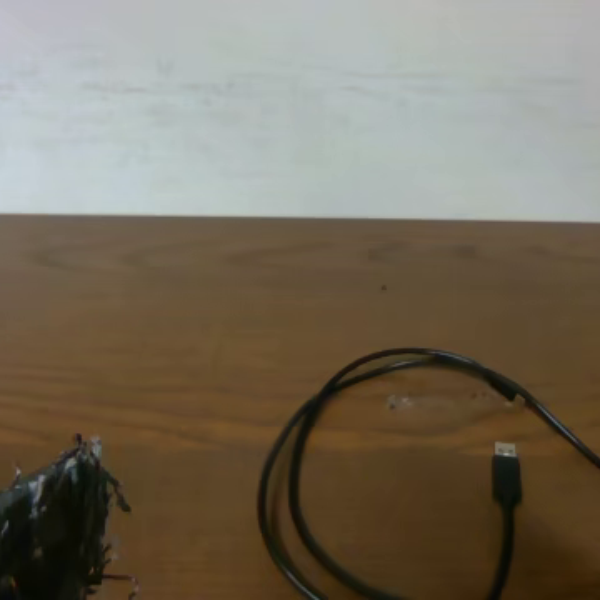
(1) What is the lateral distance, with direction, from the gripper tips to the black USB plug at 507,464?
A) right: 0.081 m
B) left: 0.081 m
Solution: A) right: 0.081 m
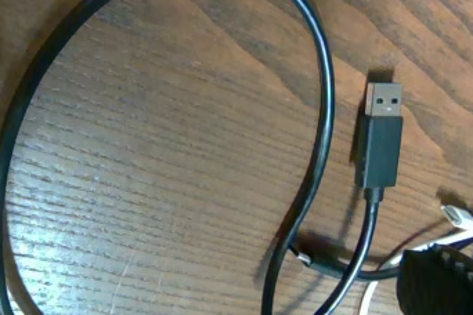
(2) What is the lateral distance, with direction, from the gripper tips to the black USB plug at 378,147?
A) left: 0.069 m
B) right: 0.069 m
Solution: B) right: 0.069 m
